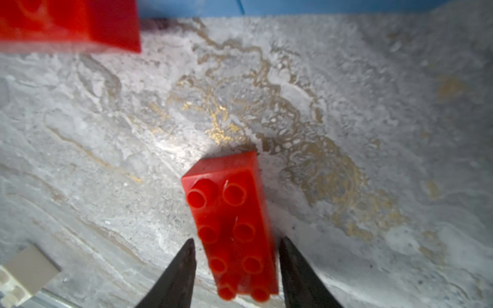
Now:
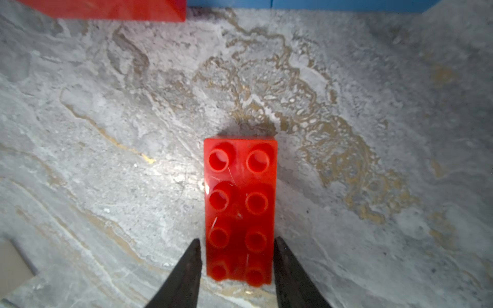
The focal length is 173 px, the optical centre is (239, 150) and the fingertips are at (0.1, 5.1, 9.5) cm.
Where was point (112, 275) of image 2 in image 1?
[122, 273]
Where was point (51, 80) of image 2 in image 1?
[32, 105]
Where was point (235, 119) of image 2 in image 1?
[215, 140]
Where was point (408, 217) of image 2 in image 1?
[397, 235]
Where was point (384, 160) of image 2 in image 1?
[374, 181]
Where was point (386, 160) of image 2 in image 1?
[376, 181]
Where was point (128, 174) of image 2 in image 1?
[120, 192]
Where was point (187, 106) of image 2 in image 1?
[166, 128]
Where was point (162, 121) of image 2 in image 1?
[144, 143]
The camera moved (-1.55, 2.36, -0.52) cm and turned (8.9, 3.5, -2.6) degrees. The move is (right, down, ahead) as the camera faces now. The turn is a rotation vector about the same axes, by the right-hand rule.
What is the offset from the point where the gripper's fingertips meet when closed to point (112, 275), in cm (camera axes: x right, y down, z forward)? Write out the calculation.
Match in image 1: (122, 273)
Lens distortion: small
Corrected for the turn = (122, 273) rotated by (-8.9, -3.5, 2.6) degrees = (80, 320)
Parallax in y = 320 - 275 = 45 px
Pixels from centre = 320 - 150 = 170 px
Depth = (focal length · move down - pixels from centre · move ahead) / parallax = (173 · 2.36 - 170 · (-0.52)) / 45 = (408.28 - (-88.4)) / 45 = 496.68 / 45 = 11.0 cm
Right of the camera ≈ -8.1 cm
Down from the camera ≈ 7.4 cm
Offset = (right, down, depth) - fingertips = (-8.1, 7.4, 11.0) - (0.1, 5.1, 9.5) = (-8.2, 2.3, 1.5) cm
If I closed now, would that point be between the fingertips? no
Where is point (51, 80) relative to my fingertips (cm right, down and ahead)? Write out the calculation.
Match in image 1: (32, 105)
Lens distortion: small
Corrected for the turn = (32, 105) rotated by (-8.9, -3.5, 2.6) degrees = (14, 121)
Parallax in y = 121 - 80 = 41 px
Pixels from centre = 121 - 150 = -29 px
Depth = (focal length · move down - pixels from centre · move ahead) / parallax = (173 · 2.36 - (-29) · (-0.52)) / 41 = (408.28 - 15.08) / 41 = 393.2 / 41 = 9.6 cm
Right of the camera ≈ -10.5 cm
Down from the camera ≈ -3.6 cm
Offset = (right, down, depth) - fingertips = (-10.5, -3.6, 9.6) - (0.1, 5.1, 9.5) = (-10.6, -8.7, 0.1) cm
If I closed now, would that point be between the fingertips? no
